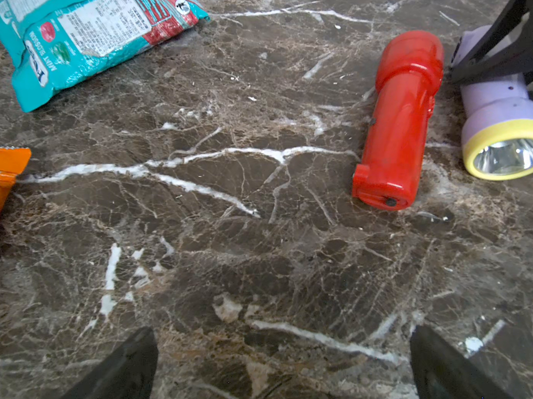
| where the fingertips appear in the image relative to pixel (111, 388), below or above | above |
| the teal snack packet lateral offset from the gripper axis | 0.168 metres left |
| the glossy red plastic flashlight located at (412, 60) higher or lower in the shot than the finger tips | higher |
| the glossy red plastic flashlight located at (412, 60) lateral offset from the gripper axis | 0.089 metres right |
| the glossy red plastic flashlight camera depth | 0.177 metres |
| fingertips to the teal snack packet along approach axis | 0.188 metres |
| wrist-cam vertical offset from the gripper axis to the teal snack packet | 0.113 metres up |
